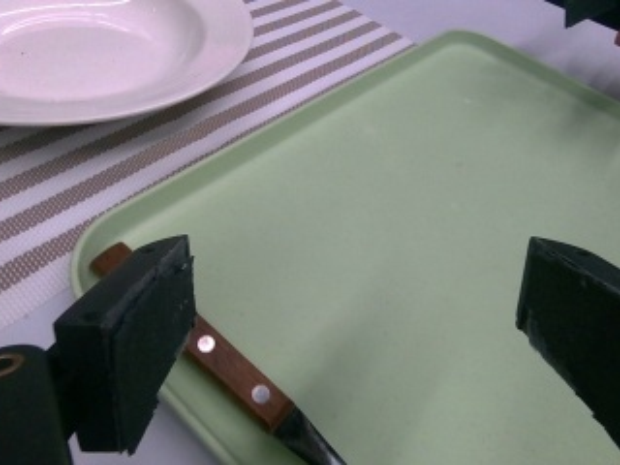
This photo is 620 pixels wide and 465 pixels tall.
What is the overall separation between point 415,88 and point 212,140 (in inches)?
6.36

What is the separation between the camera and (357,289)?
0.195 m

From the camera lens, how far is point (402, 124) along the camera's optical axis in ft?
0.921

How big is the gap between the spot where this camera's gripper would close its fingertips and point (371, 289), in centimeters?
8.7

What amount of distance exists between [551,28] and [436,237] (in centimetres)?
36.5

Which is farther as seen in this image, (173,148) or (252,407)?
(173,148)

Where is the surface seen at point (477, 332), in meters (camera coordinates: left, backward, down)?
(-0.077, -0.191, 0.046)

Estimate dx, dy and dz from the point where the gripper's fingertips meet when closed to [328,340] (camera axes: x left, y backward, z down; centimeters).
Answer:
(0.4, -6.4, 3.8)

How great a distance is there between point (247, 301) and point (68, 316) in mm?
119

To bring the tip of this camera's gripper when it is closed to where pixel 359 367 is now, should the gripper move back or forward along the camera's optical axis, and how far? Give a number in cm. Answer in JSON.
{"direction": "forward", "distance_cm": 5.8}

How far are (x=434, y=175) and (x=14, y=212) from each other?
22.1 centimetres

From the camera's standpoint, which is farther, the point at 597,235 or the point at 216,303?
the point at 597,235

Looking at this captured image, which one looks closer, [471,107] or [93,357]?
[93,357]

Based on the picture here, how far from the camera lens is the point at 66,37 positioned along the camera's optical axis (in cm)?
27.4

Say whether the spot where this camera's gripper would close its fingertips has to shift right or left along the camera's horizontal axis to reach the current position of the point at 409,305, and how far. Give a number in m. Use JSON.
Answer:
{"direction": "right", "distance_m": 0.034}

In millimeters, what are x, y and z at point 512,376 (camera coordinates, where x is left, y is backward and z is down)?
(-88, -180, 63)

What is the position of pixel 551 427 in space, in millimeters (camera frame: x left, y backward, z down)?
(-99, -169, 80)

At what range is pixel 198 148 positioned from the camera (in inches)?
9.39

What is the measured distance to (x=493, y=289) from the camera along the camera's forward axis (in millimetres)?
208

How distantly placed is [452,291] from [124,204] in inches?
6.23

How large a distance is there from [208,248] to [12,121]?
9.7cm

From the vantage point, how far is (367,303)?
0.191 m

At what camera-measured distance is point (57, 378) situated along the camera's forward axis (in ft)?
0.209

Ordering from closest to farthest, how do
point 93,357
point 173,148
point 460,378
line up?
point 93,357, point 460,378, point 173,148

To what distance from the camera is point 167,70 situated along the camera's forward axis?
263 mm

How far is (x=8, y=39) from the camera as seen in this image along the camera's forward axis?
0.262 m

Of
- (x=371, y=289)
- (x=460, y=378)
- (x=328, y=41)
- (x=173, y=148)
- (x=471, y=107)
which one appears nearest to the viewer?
(x=460, y=378)
